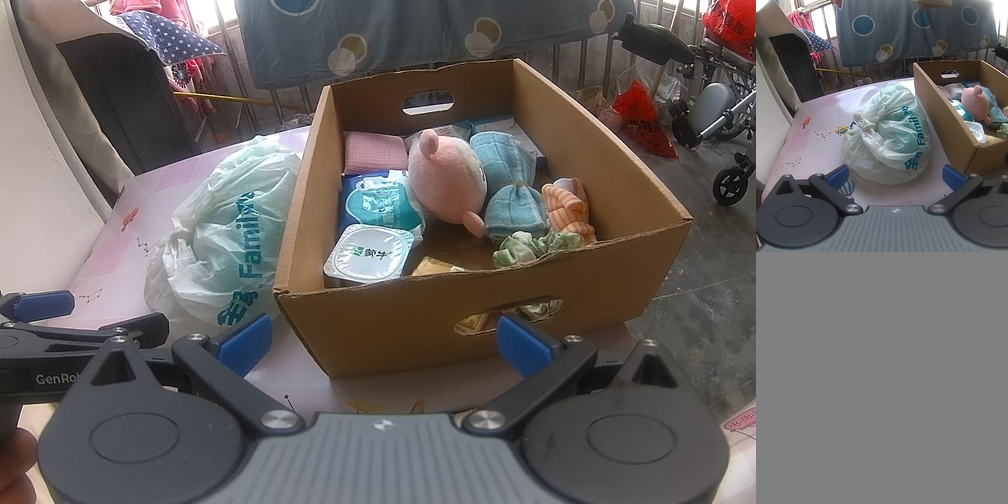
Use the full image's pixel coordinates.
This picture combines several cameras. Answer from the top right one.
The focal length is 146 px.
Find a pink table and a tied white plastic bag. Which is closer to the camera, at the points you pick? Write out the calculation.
Pink table: pixel (820, 120), depth ≈ 48.3 cm
Tied white plastic bag: pixel (888, 131), depth ≈ 28.5 cm
Compare the depths: 28.5 < 48.3
Closer to the camera: tied white plastic bag
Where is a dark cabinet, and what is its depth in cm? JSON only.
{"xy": [795, 68], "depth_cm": 60.6}
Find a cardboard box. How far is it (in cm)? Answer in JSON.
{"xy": [962, 139], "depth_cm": 22.1}
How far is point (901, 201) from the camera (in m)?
0.264
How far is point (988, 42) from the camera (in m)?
1.141
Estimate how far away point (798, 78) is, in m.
0.643
